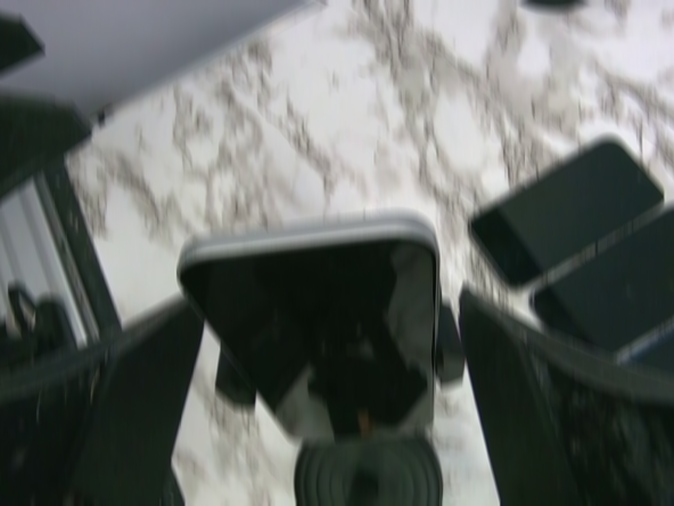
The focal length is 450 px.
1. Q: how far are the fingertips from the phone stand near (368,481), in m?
0.233
